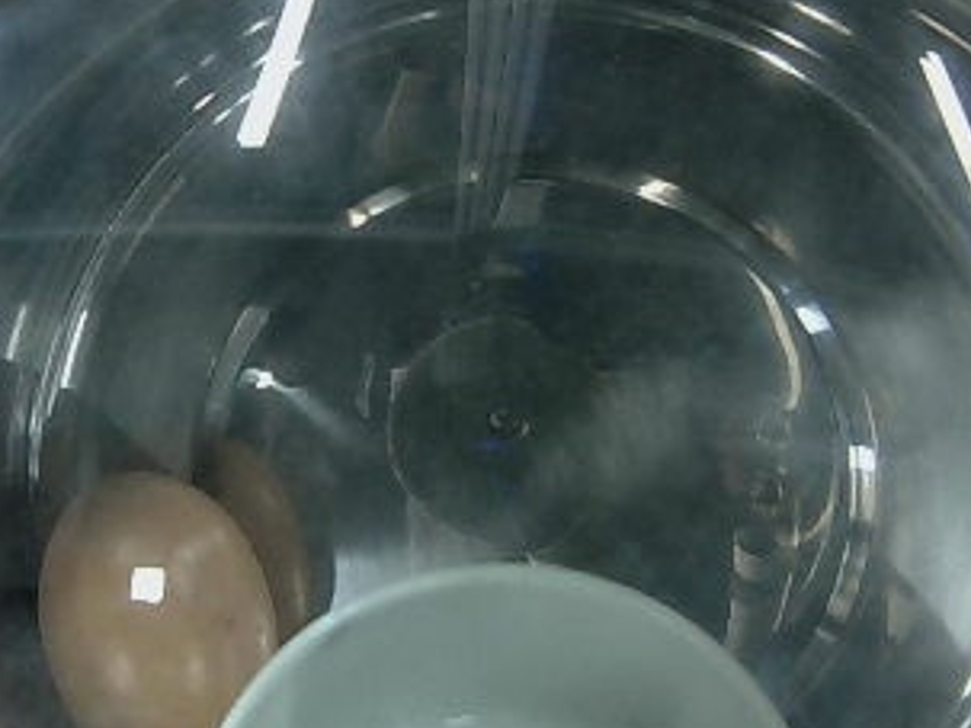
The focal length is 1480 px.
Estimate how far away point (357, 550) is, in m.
0.299
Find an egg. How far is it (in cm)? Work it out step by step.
Location: (161, 623)
Edge pixels: (77, 726), (217, 504)
Size in the image = sqrt((217 - 77)^2 + (726 - 504)^2) = 262 px
True size ≈ 4.7 cm
Distance = focal length * true size / size in the image = 1480 * 4.7 / 262 = 26.5 cm
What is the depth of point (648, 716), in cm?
15.9
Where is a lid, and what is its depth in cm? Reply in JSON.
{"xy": [623, 161], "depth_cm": 28.1}
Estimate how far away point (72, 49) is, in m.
0.208
